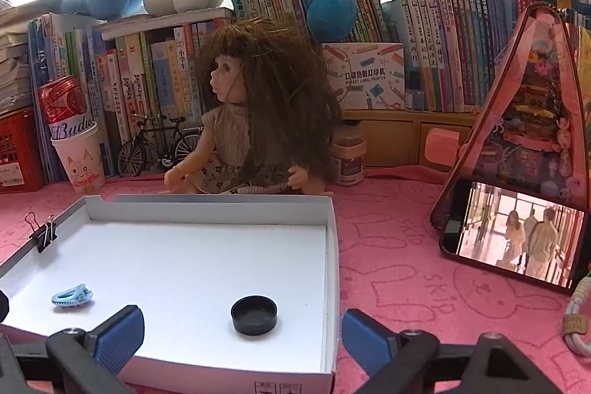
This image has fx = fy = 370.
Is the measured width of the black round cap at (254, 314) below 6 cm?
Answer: Yep.
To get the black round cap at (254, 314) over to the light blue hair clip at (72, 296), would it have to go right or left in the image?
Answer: Left.
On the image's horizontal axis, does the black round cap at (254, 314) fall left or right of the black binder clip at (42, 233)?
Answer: Right.
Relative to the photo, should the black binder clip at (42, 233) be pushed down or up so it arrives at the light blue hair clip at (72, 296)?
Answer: Down.
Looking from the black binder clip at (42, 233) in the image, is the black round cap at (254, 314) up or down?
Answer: Down.
